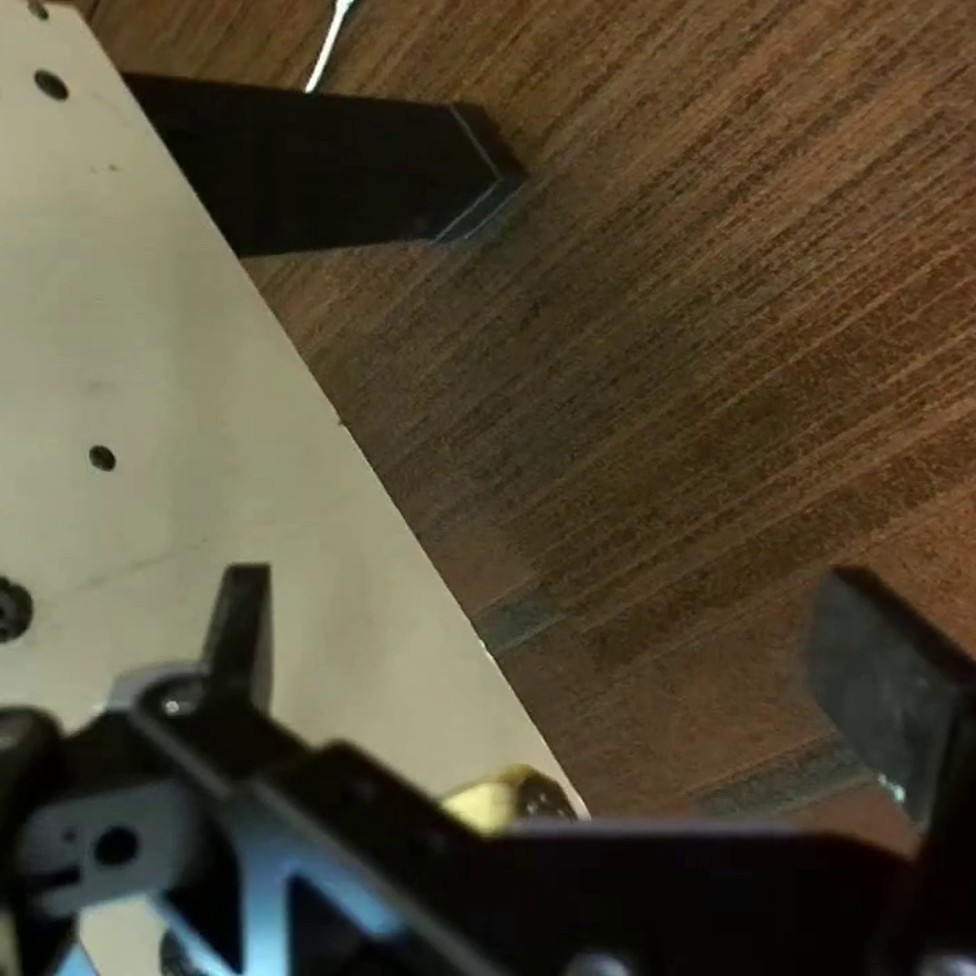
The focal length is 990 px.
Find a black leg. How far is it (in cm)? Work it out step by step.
Location: (340, 163)
Opposite edges: (315, 251), (327, 93)
Apparent size = sqrt((327 - 315)**2 + (251 - 93)**2) = 158 px
Physical size ~ 13.2 cm
Depth = focal length * physical size / apparent size = 990 * 13.2 / 158 = 82.7 cm
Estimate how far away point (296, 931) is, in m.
0.10
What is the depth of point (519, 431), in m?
1.08
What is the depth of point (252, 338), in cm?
56.4
